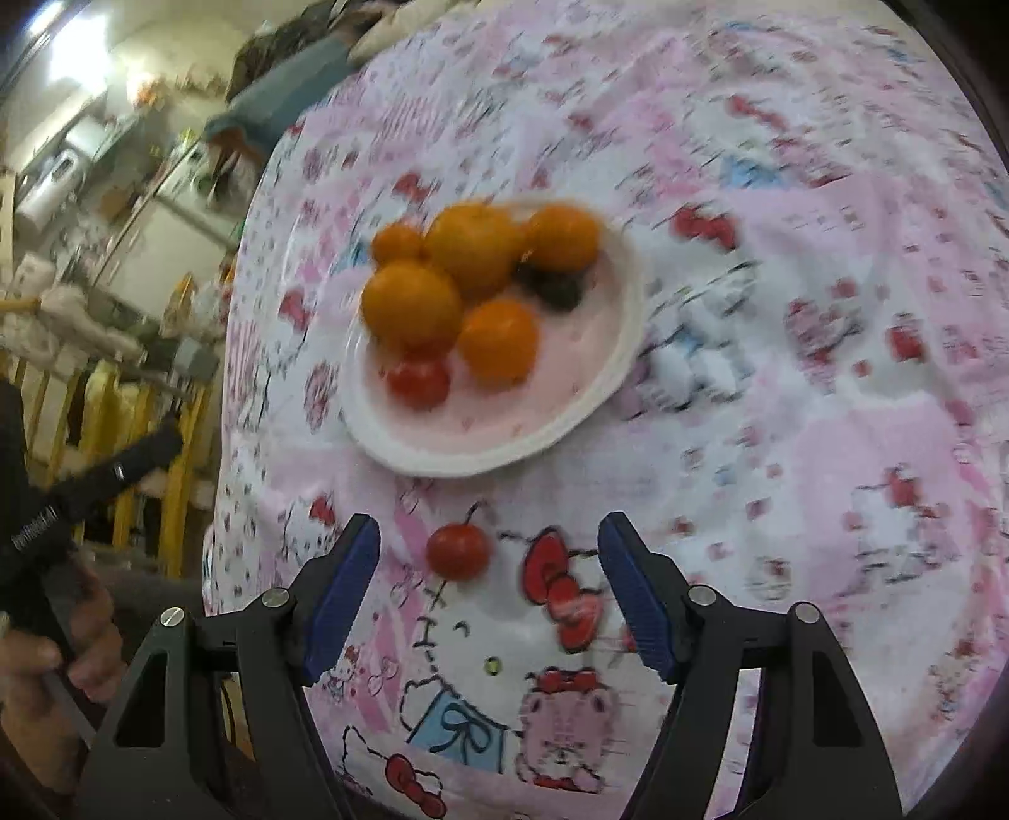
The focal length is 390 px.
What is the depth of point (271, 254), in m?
0.401
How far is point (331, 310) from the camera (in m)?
0.296
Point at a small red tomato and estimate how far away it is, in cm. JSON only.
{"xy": [418, 385], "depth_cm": 21.7}
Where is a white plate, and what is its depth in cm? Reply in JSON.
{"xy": [425, 445], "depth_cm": 20.7}
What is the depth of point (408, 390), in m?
0.220
